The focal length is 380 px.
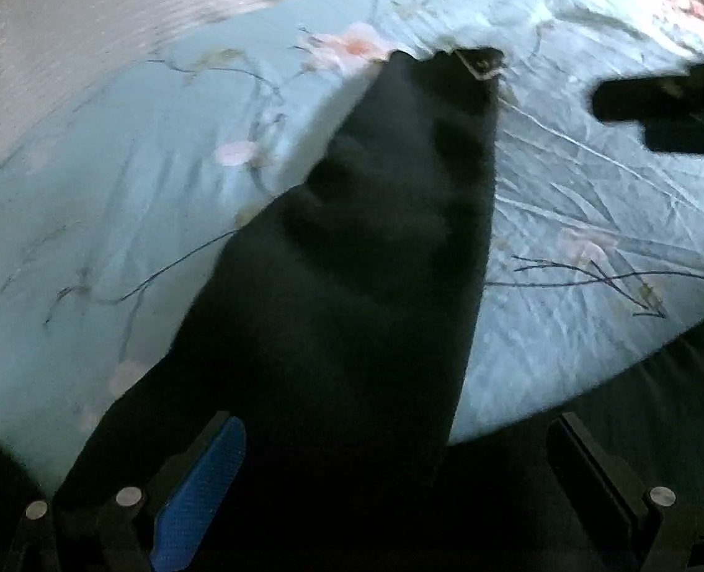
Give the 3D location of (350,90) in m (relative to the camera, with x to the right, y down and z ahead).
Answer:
(-0.005, -0.167, 0.297)

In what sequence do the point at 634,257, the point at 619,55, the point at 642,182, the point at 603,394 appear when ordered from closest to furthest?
the point at 603,394 < the point at 634,257 < the point at 642,182 < the point at 619,55

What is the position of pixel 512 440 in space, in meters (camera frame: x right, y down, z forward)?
(0.061, 0.060, 0.130)

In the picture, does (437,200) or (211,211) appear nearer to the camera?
(437,200)

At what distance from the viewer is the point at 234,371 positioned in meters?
0.154

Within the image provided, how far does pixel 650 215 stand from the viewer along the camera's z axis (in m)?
0.171

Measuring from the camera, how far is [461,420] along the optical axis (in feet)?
0.462

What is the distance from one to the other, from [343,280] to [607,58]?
0.365m

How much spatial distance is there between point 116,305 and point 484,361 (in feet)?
0.713

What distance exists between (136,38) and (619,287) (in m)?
0.549

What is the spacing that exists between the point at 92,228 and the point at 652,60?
0.572 metres

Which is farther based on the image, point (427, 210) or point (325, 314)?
point (427, 210)

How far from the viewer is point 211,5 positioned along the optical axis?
361mm

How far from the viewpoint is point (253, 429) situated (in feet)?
0.466

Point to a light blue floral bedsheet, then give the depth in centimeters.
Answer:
(590, 201), 18.8 centimeters

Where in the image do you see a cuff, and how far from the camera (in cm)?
(481, 61), 28.4 cm

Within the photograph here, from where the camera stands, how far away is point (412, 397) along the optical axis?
0.146 metres

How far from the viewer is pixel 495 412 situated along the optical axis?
0.454 ft

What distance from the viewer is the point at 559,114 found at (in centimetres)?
23.9
